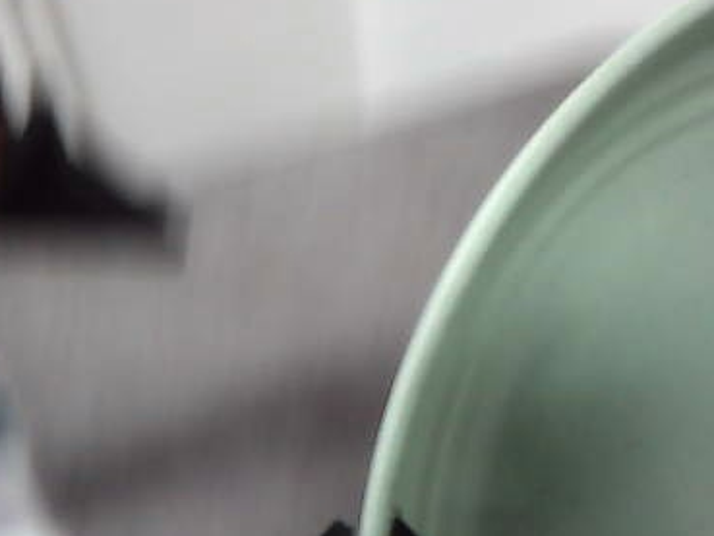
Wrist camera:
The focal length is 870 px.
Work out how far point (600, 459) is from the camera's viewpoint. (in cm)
Approximately 14.1 cm.
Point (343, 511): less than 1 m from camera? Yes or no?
yes
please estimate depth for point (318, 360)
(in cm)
It's about 61.1 cm away.
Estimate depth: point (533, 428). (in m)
About 0.134 m from the camera.
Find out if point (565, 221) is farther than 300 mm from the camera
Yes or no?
no
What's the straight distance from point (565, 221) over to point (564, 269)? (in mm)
My estimate is 7 mm.
